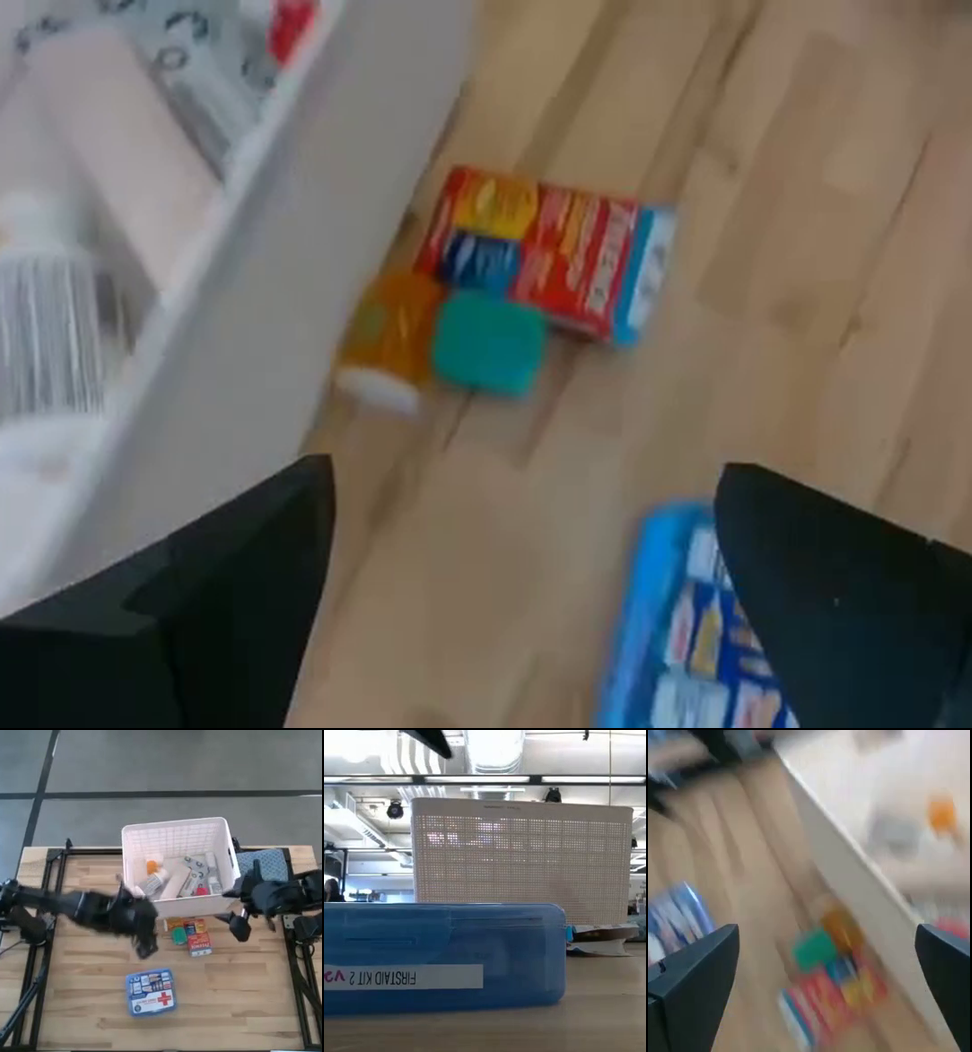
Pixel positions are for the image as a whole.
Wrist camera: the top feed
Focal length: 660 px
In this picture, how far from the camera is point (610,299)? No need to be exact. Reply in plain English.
The distance between the camera and point (610,299) comes out to 36 cm.
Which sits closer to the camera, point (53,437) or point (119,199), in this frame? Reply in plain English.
Between point (119,199) and point (53,437), the nearer to the camera turns out to be point (53,437).
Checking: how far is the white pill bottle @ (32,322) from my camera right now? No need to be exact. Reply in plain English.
Seen from the camera, the white pill bottle @ (32,322) lies at a depth of 28 cm.
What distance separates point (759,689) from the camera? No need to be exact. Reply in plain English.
The distance between the camera and point (759,689) comes out to 31 cm.
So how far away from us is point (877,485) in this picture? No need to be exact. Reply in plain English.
Looking through the camera, point (877,485) is about 38 cm away.
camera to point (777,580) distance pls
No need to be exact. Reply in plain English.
The image puts point (777,580) at a depth of 9 cm.
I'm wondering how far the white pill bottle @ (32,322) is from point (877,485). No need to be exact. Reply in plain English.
In the real scene, point (877,485) and the white pill bottle @ (32,322) are separated by 44 cm, point to point.
